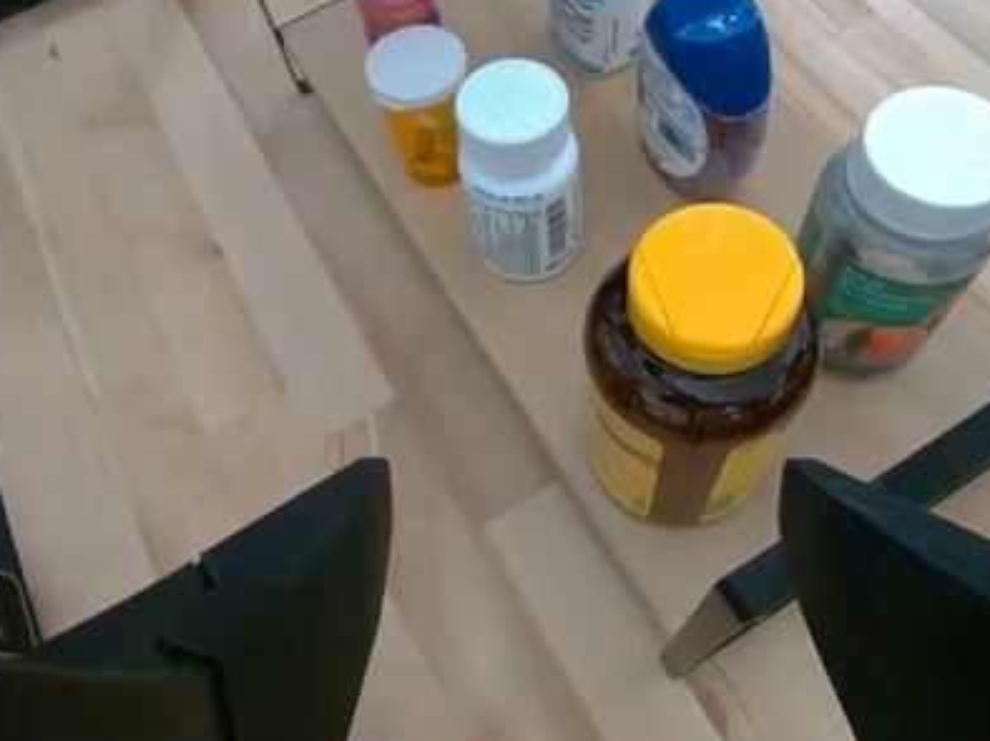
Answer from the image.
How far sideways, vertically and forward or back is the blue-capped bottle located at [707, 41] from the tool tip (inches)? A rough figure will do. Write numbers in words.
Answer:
right: two inches; up: two inches; forward: ten inches
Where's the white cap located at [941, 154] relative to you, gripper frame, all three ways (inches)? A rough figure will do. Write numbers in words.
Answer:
right: five inches; up: one inch; forward: seven inches
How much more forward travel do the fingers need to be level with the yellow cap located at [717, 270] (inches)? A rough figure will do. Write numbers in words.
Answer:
five inches
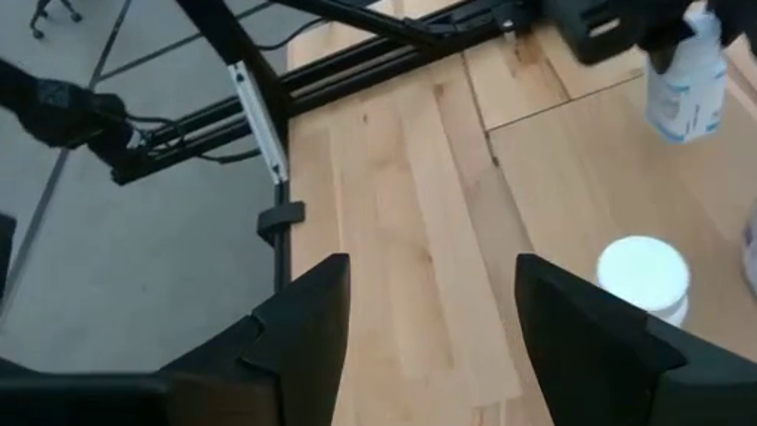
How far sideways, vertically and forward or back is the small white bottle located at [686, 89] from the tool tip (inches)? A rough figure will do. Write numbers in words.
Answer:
right: seven inches; up: zero inches; forward: nine inches
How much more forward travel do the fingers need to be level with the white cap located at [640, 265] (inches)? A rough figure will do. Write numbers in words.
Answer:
five inches
